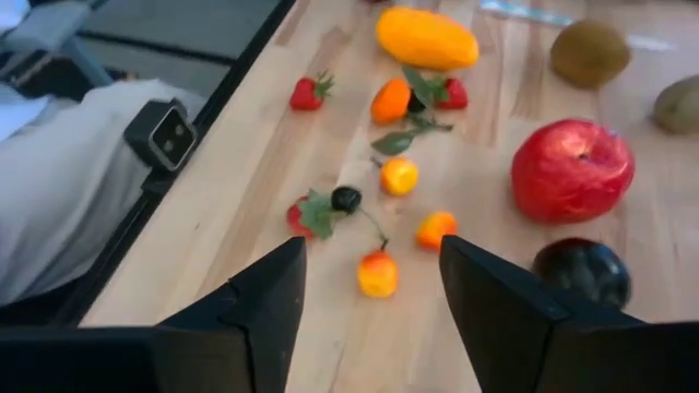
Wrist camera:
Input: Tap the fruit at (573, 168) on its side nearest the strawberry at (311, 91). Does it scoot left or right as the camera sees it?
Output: Right
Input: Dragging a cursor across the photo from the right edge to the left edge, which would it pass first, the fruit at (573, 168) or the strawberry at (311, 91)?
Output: The fruit
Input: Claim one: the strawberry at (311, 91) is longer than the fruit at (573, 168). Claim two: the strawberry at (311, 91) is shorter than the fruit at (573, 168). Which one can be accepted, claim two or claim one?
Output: Claim two
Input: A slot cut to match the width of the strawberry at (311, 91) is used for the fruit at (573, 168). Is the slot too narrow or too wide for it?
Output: Too narrow
